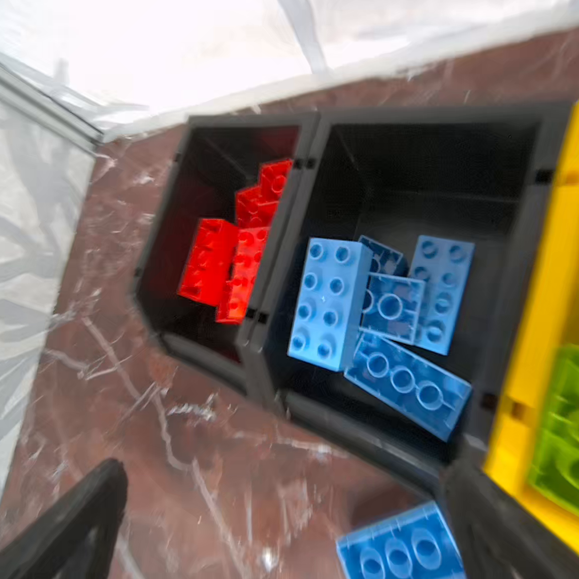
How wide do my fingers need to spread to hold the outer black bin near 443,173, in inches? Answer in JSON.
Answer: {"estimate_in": 4.7}
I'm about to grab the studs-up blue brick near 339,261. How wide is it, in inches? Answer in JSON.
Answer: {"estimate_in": 1.4}
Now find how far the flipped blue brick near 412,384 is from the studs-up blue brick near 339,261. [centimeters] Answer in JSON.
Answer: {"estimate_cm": 8.0}
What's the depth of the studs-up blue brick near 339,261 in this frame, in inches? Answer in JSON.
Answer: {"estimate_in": 7.4}
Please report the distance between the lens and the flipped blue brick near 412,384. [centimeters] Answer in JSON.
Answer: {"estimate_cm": 19.7}
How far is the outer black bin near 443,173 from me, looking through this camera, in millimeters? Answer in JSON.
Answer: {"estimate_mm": 210}
